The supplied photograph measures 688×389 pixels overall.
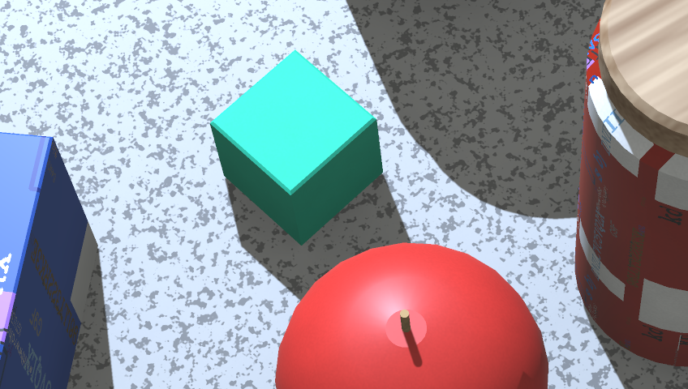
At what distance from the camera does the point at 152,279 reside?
666 millimetres

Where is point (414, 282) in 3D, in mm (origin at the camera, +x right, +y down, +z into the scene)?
(20, 25, 578)

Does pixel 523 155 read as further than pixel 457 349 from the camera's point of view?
Yes

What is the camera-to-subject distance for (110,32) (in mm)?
711

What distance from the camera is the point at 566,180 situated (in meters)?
0.671

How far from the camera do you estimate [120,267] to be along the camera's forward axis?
66.8cm

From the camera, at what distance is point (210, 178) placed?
0.681 metres

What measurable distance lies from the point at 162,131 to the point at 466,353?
0.170 m

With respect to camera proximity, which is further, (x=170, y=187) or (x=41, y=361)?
(x=170, y=187)

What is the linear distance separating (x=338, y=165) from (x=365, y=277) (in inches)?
2.83

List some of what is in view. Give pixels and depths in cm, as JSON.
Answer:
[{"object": "cube", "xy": [298, 147], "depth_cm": 64.1}]

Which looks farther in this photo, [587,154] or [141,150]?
[141,150]

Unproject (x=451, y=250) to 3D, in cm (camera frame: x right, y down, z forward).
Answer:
(3.2, 1.7, 59.8)

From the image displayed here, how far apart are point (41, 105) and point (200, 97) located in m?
0.055

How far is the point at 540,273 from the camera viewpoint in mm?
656

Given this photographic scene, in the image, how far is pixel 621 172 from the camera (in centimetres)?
54.2

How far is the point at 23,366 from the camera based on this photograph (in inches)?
23.55

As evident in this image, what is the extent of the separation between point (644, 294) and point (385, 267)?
77 mm
